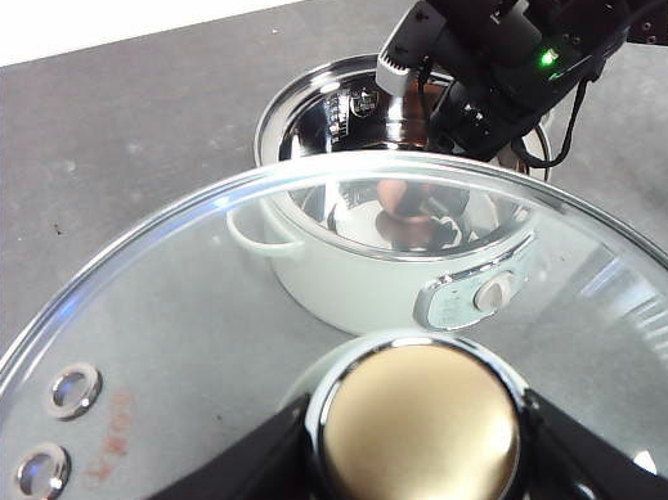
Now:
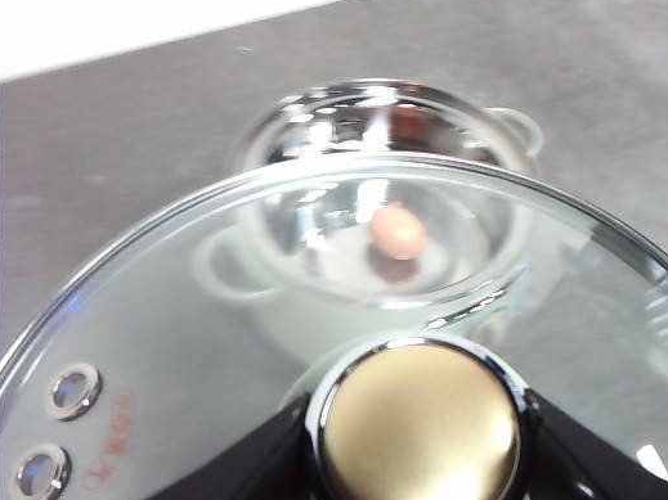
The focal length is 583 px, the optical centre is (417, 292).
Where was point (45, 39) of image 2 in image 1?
[88, 16]
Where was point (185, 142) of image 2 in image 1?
[217, 116]
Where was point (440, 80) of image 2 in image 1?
hidden
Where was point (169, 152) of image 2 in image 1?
[201, 125]
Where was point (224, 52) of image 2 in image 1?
[256, 33]
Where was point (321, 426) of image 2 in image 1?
moved
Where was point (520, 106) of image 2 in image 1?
hidden
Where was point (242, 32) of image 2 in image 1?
[274, 15]
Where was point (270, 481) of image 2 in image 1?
on the gripper
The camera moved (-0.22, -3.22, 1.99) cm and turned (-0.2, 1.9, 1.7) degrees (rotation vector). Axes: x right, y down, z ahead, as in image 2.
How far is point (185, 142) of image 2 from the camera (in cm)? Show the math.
Same point in image 1: (217, 116)
Lens distortion: small
Corrected for the turn = (217, 116) rotated by (0.2, -1.9, -1.7) degrees = (190, 118)
Parallax in y = 118 - 142 = -24 px
Pixels from centre = 118 - 292 = -174 px
Depth = (focal length * move down - pixels from centre * move ahead) / parallax = (583 * (-3.22) - (-174) * 1.99) / (-24) = (-1877.26 - (-346.26)) / (-24) = -1531 / (-24) = 63.8 cm
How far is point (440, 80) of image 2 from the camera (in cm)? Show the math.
Same point in image 1: hidden, so can't triangulate
Depth ~ 73.3 cm
